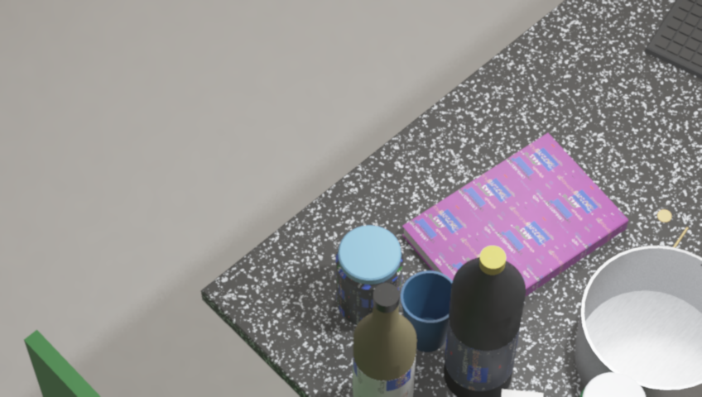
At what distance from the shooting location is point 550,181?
258.8 centimetres

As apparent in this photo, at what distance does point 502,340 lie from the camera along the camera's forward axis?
90.58 inches

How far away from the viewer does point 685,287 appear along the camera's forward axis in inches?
98.20

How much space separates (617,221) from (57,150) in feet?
4.551

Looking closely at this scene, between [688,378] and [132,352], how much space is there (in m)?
1.236

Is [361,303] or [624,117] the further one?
[624,117]

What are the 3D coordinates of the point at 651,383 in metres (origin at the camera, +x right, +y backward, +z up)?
(0.385, -2.460, -0.237)

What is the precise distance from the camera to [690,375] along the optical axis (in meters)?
2.466

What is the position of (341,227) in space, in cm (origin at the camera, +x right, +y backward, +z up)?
(-1.3, -258.2, -3.8)

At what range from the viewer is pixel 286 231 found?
2.578 meters

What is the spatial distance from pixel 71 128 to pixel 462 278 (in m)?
1.539

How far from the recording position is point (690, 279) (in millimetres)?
2474

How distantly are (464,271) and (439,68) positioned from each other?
148.0 cm

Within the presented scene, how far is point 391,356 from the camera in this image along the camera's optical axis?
226.1 cm

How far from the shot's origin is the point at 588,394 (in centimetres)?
230.1

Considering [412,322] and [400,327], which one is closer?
[400,327]

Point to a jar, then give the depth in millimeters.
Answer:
(366, 270), 2398 millimeters

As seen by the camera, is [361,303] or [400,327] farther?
[361,303]
